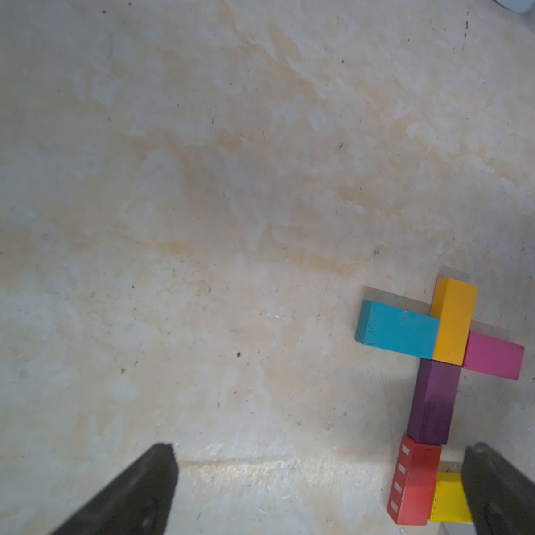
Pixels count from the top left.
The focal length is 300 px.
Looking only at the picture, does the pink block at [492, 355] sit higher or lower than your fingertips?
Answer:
higher
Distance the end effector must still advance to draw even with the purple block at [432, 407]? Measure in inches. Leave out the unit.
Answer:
3.9
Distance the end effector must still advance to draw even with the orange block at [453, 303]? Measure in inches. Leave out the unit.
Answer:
5.3
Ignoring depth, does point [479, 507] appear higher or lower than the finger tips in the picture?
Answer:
lower
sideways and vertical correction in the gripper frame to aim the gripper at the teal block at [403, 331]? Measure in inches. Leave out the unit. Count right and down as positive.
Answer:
2.7, 1.6
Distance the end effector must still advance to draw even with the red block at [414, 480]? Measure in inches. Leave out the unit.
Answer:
2.9
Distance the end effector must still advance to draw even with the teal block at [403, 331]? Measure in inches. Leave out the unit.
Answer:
4.5
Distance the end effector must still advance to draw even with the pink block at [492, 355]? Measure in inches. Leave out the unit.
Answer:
5.0
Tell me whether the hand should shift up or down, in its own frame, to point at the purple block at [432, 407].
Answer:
down
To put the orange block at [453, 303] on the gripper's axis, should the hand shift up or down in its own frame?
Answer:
down
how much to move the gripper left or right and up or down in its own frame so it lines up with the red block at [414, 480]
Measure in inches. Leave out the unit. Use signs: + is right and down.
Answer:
3.1, 5.4
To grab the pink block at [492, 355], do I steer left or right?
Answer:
right
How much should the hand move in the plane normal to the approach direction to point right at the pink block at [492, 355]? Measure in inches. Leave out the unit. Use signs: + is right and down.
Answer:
5.8, 2.8
